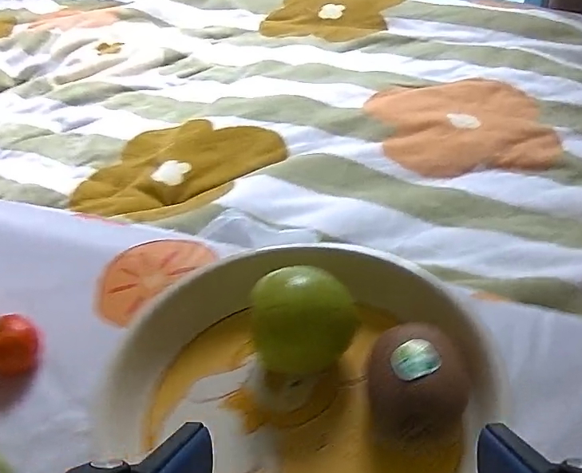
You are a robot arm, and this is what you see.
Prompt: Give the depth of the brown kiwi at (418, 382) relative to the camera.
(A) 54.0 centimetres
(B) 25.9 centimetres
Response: B

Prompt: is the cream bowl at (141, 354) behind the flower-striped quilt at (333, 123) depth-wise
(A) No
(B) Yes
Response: A

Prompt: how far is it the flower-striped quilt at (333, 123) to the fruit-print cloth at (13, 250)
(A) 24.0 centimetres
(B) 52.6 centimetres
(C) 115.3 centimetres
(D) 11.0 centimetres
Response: B

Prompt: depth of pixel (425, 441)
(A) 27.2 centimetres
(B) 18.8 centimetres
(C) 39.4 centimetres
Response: A

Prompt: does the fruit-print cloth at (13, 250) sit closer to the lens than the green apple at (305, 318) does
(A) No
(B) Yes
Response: A

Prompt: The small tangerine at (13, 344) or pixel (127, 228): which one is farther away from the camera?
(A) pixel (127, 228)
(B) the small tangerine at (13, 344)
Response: A

